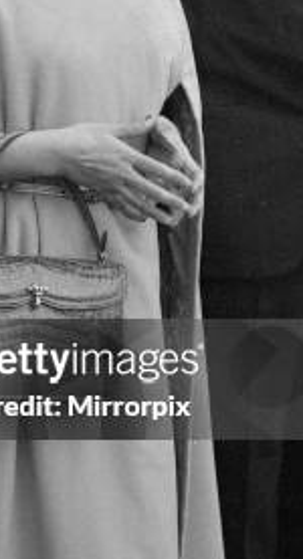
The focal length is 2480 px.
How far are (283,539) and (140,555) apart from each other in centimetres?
72

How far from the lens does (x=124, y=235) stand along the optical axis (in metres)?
3.05

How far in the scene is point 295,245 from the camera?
3515 millimetres

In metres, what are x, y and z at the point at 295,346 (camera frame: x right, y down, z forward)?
(0.21, 0.10, 3.64)

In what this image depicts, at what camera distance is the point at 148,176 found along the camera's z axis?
295 centimetres

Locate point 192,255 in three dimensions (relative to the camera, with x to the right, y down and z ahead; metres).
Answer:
(0.05, -0.03, 3.22)

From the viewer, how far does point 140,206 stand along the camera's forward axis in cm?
297

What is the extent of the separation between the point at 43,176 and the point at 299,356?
2.64 feet

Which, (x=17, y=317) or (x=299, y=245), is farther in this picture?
(x=299, y=245)

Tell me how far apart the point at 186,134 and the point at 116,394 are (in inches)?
14.2

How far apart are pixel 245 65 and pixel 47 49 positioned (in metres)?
0.61

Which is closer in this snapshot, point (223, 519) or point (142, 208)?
point (142, 208)

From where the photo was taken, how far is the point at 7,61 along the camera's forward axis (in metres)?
2.90

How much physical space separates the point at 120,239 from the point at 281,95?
1.70ft

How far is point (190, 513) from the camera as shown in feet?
10.7

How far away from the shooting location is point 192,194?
9.92ft

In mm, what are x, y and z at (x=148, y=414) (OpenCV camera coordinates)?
(-4, 166, 3059)

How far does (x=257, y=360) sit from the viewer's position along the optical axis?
3628 mm

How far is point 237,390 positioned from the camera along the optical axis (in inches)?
146

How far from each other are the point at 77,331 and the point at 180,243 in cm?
33

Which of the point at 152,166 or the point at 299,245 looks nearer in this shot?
the point at 152,166
